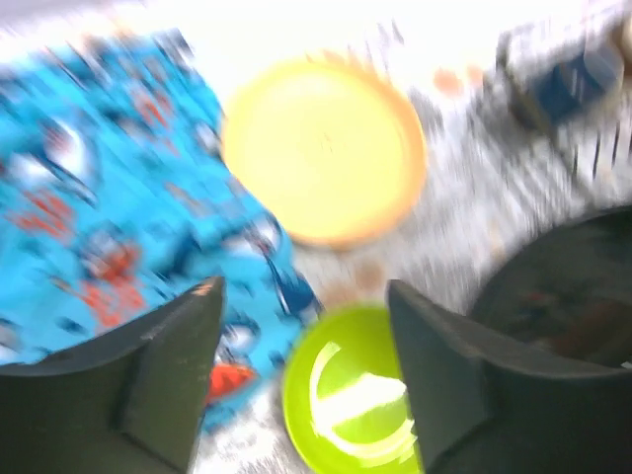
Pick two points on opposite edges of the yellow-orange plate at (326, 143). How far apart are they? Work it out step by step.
Physical size ~ 20.3 cm
Edges: (262, 75), (398, 221)
Apparent size = sqrt((398 - 262)**2 + (221 - 75)**2) = 200 px
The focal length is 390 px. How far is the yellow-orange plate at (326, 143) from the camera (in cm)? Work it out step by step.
Depth = focal length * physical size / apparent size = 390 * 20.3 / 200 = 39.6 cm
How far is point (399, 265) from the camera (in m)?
0.387
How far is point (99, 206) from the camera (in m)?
0.317
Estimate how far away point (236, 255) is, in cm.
31.7
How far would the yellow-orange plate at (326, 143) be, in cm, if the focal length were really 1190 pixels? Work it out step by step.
Depth = focal length * physical size / apparent size = 1190 * 20.3 / 200 = 120.8 cm
